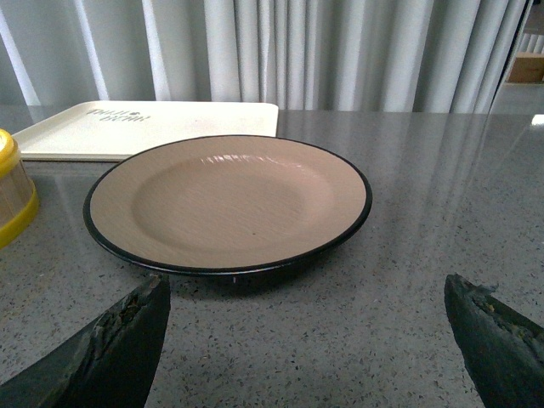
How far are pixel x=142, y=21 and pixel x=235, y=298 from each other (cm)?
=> 60.7 centimeters
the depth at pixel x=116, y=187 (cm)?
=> 28.0 centimeters
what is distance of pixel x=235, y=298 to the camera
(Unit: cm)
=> 23.3 centimeters
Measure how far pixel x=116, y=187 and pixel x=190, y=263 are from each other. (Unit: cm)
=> 12.4 centimeters
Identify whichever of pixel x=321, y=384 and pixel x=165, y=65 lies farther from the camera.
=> pixel x=165, y=65
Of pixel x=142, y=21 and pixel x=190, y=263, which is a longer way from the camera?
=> pixel x=142, y=21
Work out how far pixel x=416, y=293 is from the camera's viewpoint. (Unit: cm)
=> 24.0 centimeters
